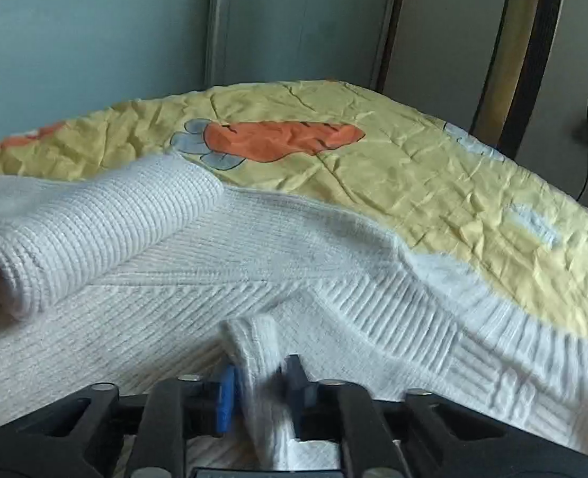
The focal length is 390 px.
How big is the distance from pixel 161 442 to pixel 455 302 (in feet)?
0.671

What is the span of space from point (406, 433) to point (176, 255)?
17.7 centimetres

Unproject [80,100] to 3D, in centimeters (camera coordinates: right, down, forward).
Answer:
(-42.8, -29.2, 68.7)

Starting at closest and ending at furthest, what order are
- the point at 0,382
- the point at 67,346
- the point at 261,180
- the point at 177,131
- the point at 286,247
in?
the point at 0,382
the point at 67,346
the point at 286,247
the point at 261,180
the point at 177,131

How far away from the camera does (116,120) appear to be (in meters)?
0.379

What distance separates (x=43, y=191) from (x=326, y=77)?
1.108 metres

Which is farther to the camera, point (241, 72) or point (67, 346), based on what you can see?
point (241, 72)

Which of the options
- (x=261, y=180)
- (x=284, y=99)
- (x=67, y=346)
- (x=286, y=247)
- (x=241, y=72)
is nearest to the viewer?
(x=67, y=346)

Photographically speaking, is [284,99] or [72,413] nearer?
[72,413]

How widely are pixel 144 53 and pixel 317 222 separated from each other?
0.697 meters

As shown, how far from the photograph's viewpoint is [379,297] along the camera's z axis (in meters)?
0.224

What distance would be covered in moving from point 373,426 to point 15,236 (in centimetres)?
15.0

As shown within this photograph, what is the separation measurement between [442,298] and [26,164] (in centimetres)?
34.3

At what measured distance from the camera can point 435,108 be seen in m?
1.348

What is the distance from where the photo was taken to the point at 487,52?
3.707 feet

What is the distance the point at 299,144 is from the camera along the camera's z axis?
0.400 meters

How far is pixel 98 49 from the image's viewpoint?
658 mm

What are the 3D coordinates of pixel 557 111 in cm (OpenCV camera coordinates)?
(83.3, -41.8, 99.9)

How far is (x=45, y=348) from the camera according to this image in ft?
0.497

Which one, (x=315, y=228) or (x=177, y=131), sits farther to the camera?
(x=177, y=131)

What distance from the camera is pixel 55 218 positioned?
156 millimetres

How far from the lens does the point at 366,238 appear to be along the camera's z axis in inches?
10.15

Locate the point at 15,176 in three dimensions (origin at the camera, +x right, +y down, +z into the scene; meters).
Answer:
(-0.229, -0.057, 0.266)
